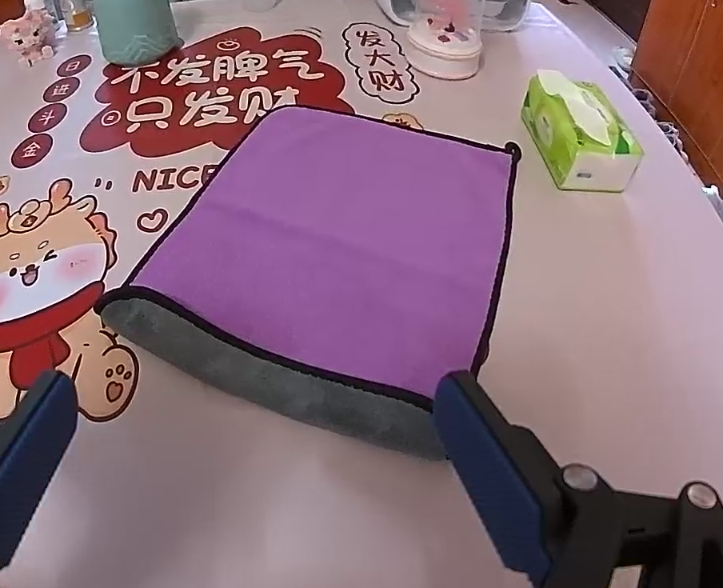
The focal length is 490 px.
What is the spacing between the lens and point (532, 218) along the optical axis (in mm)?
475

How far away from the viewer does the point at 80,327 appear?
35.9 centimetres

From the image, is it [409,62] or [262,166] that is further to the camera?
[409,62]

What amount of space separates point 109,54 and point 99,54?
6.9 cm

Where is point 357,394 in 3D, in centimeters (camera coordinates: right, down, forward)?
(-0.2, 7.0, 34.2)

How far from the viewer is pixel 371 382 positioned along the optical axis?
1.140ft

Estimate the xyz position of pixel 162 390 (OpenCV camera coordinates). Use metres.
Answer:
(-0.146, 0.075, 0.341)

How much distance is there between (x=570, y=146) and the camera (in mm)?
464

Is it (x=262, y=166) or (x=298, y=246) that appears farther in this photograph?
(x=262, y=166)

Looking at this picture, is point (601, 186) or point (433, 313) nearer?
point (433, 313)

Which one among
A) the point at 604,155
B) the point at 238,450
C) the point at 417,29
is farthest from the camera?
the point at 417,29

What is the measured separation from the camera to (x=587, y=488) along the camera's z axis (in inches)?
3.16

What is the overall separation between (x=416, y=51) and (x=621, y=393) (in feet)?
1.587

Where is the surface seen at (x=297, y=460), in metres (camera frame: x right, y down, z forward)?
(-0.040, 0.116, 0.326)

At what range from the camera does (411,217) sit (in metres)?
0.453

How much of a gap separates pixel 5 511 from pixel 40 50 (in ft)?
2.625

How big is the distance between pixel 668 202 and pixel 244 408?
0.535 meters

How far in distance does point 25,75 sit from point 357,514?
0.746 metres

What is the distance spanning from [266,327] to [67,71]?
21.08 inches

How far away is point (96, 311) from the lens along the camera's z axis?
34.7 centimetres

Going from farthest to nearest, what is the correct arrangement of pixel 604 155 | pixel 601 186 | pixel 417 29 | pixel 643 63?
1. pixel 643 63
2. pixel 417 29
3. pixel 601 186
4. pixel 604 155

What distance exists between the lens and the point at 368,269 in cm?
41.7

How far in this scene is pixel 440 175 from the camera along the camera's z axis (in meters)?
0.488
